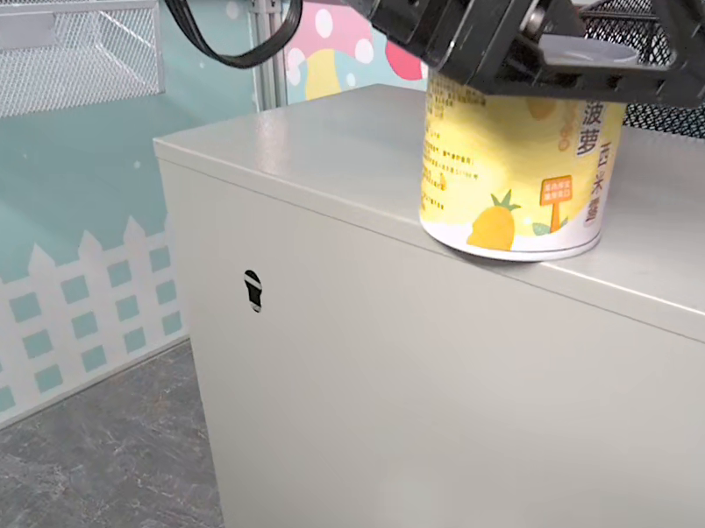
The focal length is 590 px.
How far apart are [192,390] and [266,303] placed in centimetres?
44.4

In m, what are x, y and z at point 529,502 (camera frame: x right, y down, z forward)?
(0.080, 0.102, 0.253)

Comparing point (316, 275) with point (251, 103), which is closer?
point (316, 275)

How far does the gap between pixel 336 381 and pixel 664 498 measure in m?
0.169

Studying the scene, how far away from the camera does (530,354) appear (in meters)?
0.228

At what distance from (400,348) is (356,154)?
0.108 metres

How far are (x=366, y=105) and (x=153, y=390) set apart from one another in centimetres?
47.3

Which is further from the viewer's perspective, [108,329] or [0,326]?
[108,329]

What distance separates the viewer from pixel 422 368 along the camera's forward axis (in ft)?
0.886

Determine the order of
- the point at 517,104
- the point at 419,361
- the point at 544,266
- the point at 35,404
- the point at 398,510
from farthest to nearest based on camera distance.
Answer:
the point at 35,404 > the point at 398,510 > the point at 419,361 > the point at 544,266 > the point at 517,104

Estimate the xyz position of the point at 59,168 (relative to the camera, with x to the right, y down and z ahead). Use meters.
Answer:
(-0.344, -0.100, 0.737)

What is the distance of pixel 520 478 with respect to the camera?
0.252 meters

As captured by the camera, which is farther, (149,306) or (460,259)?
(149,306)

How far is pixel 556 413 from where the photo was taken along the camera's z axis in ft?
0.750

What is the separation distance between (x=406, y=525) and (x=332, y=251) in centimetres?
15.3

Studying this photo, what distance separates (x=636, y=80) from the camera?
17.6 centimetres

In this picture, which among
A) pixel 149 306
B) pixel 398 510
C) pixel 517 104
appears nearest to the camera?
pixel 517 104

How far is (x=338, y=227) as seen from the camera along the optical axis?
0.910 feet

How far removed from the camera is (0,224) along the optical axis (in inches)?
27.83

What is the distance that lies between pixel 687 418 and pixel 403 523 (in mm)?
178

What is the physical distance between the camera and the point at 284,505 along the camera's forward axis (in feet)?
1.322

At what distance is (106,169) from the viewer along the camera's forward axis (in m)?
0.779

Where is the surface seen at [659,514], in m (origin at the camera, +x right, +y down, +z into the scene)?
(0.119, 0.090, 0.211)
